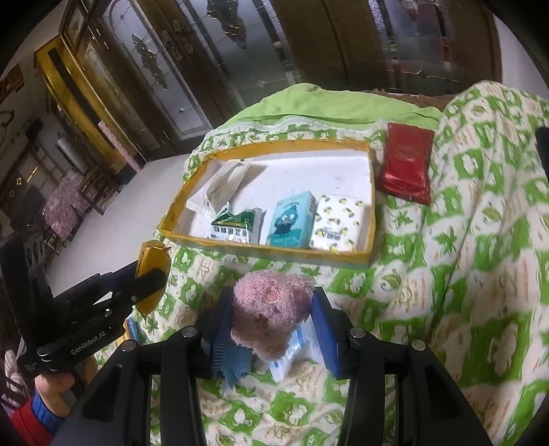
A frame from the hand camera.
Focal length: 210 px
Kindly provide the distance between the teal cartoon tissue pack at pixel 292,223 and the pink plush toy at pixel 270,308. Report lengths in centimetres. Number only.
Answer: 14.2
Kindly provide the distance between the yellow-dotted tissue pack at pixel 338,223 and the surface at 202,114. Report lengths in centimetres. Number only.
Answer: 156.1
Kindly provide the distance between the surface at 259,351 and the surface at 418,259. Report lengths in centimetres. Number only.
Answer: 14.9
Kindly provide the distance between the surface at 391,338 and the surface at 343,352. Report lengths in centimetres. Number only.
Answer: 10.8
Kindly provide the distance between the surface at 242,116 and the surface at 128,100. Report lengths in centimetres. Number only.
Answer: 200.7
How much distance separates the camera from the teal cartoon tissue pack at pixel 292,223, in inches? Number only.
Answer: 9.3
